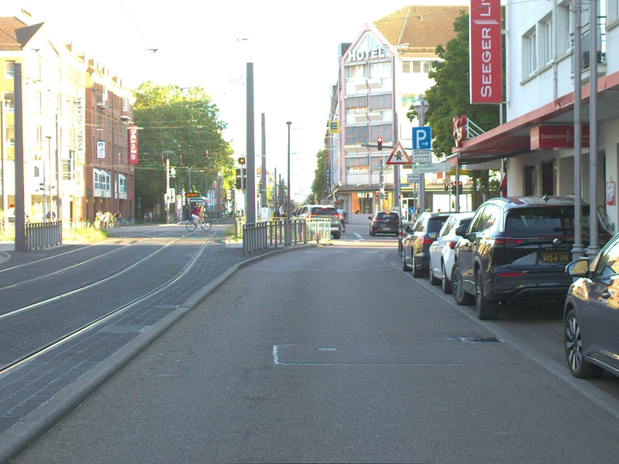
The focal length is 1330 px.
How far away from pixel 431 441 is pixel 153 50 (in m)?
26.9

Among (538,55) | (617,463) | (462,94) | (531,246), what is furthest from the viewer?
(462,94)

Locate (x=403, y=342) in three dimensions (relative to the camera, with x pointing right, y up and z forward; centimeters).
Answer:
(108, -127, 1532)

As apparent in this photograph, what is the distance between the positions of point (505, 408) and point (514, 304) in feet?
24.7

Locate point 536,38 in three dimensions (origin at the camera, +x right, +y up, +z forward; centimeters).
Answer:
(697, 592, 4068)

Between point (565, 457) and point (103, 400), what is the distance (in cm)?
399

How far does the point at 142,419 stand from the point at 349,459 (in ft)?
7.18

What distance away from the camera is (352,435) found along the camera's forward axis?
9.02m

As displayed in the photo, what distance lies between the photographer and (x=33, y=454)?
26.8ft

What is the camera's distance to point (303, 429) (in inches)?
367

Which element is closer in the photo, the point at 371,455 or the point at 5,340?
the point at 371,455

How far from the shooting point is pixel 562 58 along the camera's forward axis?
36.9 m

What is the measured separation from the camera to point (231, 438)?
29.3 feet

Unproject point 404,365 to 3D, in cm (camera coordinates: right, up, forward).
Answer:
(94, -131, 1303)

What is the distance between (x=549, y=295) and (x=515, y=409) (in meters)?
6.88

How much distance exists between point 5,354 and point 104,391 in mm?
2898

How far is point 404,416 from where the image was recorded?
9888 millimetres

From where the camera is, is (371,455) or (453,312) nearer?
(371,455)

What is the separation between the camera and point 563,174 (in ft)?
124

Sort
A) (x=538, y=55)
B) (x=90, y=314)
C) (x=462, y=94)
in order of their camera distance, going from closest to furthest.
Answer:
(x=90, y=314), (x=538, y=55), (x=462, y=94)

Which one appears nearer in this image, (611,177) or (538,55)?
(611,177)

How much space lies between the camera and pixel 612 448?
28.1 ft

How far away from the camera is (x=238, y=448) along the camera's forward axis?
8511 mm
